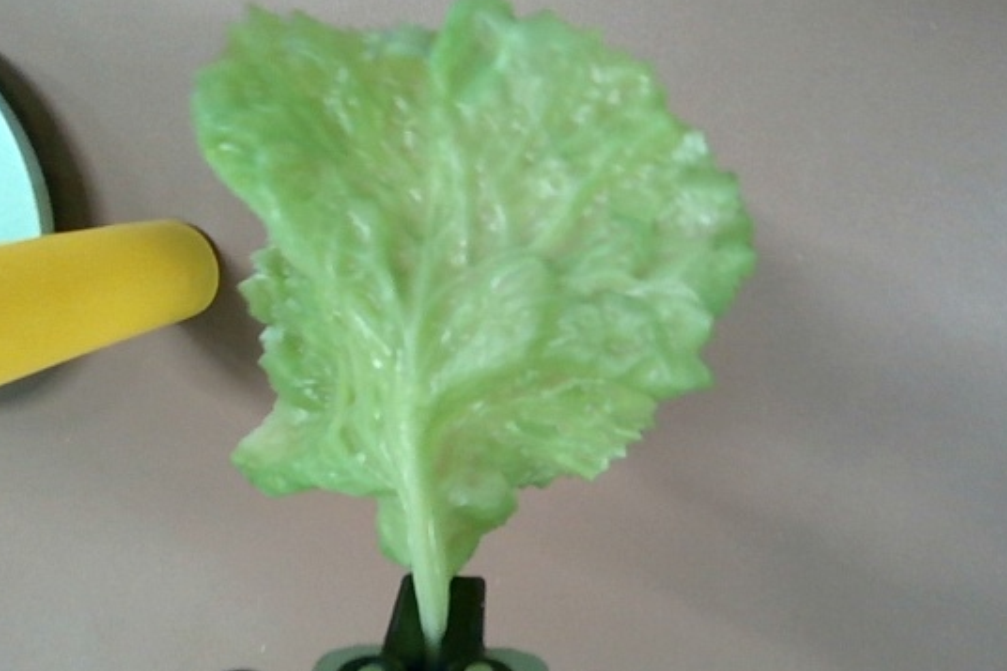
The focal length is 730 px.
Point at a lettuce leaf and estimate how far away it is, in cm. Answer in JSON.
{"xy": [504, 258], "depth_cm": 14.2}
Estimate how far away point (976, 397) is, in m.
0.285
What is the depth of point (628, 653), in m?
0.349
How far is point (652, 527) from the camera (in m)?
0.329
